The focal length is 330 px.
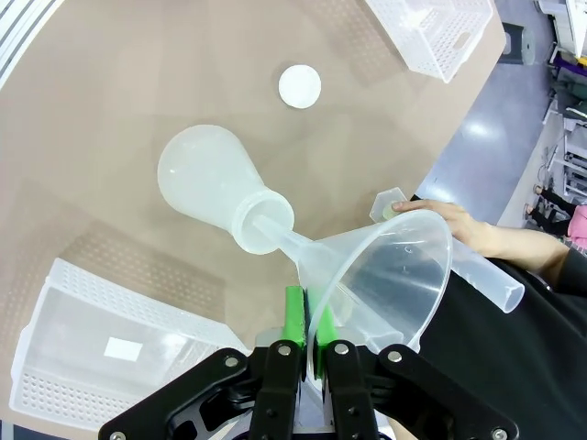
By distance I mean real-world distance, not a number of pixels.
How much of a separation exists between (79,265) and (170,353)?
0.193 meters

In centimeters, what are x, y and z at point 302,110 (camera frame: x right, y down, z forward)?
(0.8, -14.3, 40.4)

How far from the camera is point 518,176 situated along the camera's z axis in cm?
300.4

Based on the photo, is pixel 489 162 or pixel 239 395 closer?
pixel 239 395

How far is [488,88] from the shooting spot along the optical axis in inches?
81.77

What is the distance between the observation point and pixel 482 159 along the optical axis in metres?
2.394

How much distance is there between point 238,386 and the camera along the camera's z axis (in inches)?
3.62

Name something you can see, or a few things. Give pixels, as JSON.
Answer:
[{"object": "clear plastic funnel", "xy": [385, 276]}]

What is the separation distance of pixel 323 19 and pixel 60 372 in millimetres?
591

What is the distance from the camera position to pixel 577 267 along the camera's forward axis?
424 mm

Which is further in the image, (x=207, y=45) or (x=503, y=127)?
(x=503, y=127)

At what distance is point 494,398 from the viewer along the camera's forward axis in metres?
0.349

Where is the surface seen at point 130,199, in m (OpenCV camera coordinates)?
(-0.181, -0.027, 0.335)

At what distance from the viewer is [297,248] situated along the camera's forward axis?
7.11 inches

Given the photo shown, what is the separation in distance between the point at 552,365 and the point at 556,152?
4.856 m

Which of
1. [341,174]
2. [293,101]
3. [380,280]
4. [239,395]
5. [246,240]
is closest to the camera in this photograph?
[239,395]

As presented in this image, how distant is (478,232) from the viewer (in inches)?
17.13

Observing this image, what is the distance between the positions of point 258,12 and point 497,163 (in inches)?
115.84
